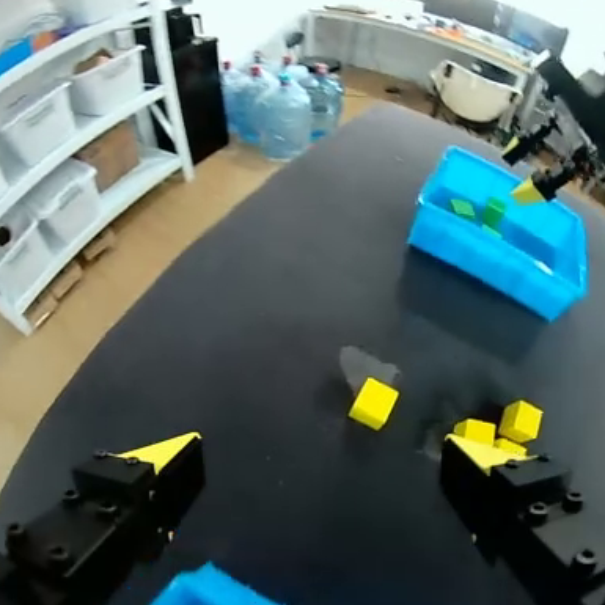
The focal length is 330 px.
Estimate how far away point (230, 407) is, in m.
0.285
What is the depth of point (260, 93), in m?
1.330
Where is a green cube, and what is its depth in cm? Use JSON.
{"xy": [461, 206], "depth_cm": 39.0}
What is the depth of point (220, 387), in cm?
29.3
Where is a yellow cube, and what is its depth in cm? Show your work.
Pixel: (374, 403)
Endpoints: (364, 422), (384, 383)
Span in pixels = sqrt((384 - 364)^2 + (422 - 383)^2) = 44 px
Actual span ≈ 3.7 cm
Depth = focal length * actual span / span in pixels = 330 * 3.7 / 44 = 27.8 cm
